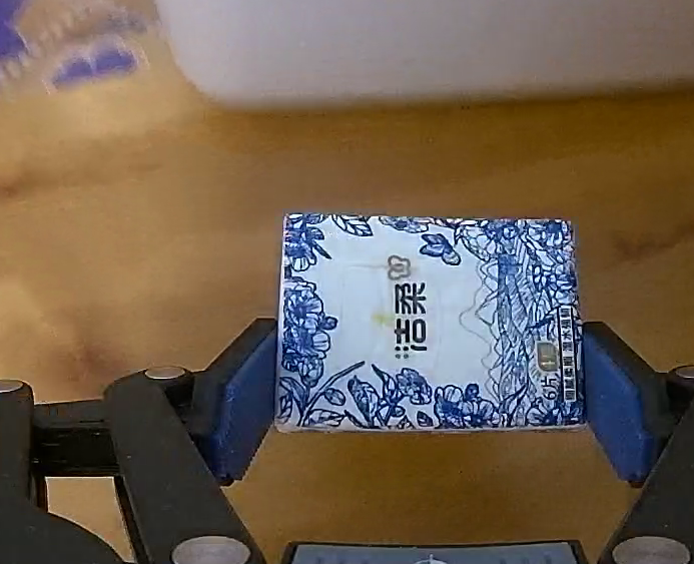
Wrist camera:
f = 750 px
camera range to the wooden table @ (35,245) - 23.0 centimeters
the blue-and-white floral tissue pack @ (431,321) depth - 13.8 centimeters
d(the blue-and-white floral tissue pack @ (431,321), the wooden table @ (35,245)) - 15.0 centimeters
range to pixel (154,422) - 9.2 centimeters
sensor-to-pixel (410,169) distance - 24.5 centimeters
